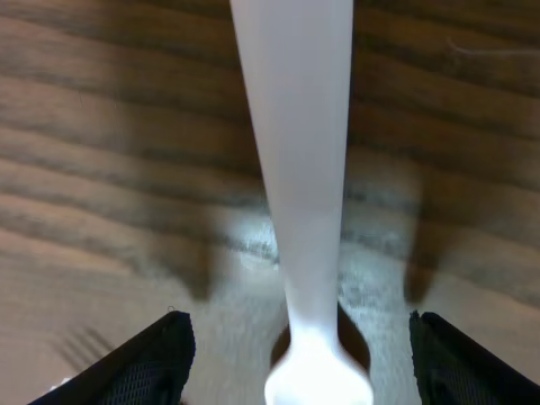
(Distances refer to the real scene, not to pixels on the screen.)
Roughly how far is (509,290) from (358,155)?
5.8cm

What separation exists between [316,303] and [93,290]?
0.07 m

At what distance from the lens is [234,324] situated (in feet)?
0.37

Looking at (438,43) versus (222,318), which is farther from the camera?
(222,318)

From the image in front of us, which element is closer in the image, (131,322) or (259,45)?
(259,45)

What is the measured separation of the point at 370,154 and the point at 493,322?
64 millimetres

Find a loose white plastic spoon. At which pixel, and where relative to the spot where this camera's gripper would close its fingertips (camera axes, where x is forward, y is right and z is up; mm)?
(295,169), offset (-21, -1, 41)

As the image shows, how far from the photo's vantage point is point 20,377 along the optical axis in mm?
135

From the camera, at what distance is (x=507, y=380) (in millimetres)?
56

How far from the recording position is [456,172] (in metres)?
0.08

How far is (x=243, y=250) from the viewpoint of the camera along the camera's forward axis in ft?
0.32

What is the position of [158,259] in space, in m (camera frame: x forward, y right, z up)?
(0.104, -0.031, -0.016)

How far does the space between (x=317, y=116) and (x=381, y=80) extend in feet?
0.06

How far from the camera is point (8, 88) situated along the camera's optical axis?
0.09m

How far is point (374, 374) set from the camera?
115 mm

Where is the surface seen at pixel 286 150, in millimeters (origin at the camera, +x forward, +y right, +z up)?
(72, 3, 10)

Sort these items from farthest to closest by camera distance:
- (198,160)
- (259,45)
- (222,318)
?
(222,318)
(198,160)
(259,45)

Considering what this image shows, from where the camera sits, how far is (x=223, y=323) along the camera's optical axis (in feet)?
0.37
